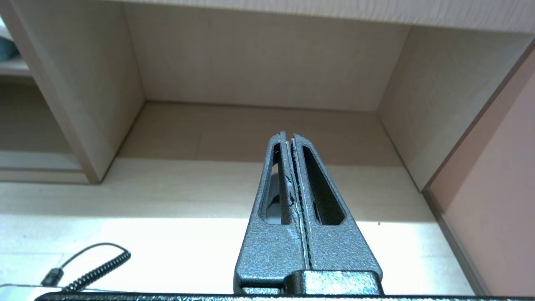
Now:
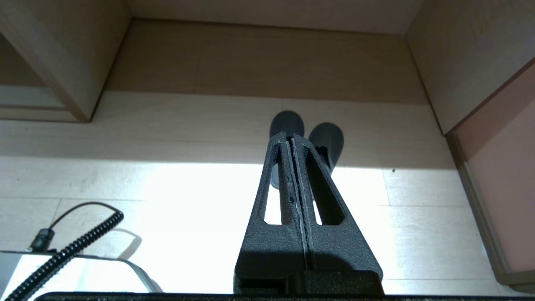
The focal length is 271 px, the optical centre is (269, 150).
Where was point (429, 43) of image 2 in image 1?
[396, 117]
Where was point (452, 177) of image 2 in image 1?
[433, 229]
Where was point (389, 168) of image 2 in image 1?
[374, 221]
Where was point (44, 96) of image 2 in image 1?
[64, 161]
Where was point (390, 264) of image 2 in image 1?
out of view
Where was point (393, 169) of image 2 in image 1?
[378, 223]
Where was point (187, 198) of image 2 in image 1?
[185, 252]
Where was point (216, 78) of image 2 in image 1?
[215, 147]
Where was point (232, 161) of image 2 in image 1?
[229, 217]
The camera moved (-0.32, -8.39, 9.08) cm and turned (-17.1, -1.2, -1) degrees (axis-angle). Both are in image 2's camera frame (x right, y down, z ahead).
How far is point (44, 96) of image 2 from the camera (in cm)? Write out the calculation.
Same point in image 1: (64, 161)
Lens distortion: small
With the camera's turn undone = (64, 161) rotated by (17.1, 1.2, 1) degrees = (66, 75)
Disparity in x = 66 - 44 = 22 px
Pixels from centre = 66 - 269 = -203 px
Depth = (focal length * move right - pixels from centre * move ahead) / disparity = (271 * (-0.32) - (-203) * 9.08) / 22 = (-86.72 - (-1843.24)) / 22 = 1756.52 / 22 = 79.8 cm
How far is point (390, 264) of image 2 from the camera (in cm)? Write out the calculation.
Same point in image 1: out of view, so can't triangulate
Depth by eye ~ 70.0 cm
